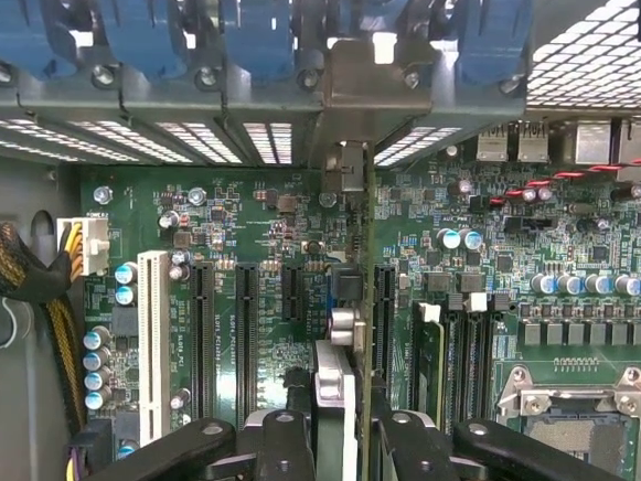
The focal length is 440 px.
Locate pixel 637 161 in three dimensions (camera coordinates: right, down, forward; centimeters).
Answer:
(11.1, -2.8, 15.4)

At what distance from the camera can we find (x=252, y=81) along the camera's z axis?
0.09 m

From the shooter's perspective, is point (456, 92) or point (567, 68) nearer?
point (456, 92)

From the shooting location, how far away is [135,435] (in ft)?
0.64

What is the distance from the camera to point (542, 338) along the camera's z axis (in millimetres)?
204

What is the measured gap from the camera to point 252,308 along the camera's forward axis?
0.20m

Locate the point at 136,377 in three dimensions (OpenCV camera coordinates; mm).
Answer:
(-84, 63, 195)

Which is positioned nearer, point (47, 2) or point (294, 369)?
point (47, 2)

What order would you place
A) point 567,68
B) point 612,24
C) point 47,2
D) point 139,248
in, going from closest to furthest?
1. point 47,2
2. point 612,24
3. point 567,68
4. point 139,248

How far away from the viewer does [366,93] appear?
0.09 meters

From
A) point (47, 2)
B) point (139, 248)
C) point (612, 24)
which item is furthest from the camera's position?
point (139, 248)

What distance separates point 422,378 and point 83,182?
17.5 cm

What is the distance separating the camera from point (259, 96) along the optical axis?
0.09 metres

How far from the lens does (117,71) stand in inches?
3.27

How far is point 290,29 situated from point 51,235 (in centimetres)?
15.3

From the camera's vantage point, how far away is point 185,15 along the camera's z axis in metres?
0.08

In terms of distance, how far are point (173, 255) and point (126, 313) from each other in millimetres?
34

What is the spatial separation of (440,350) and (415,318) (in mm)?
27

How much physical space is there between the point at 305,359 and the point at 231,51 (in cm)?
15.2

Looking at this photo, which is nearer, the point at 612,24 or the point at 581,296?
the point at 612,24

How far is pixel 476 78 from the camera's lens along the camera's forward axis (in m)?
0.08

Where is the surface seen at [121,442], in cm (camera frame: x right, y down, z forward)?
(-9.1, 9.3, 19.4)
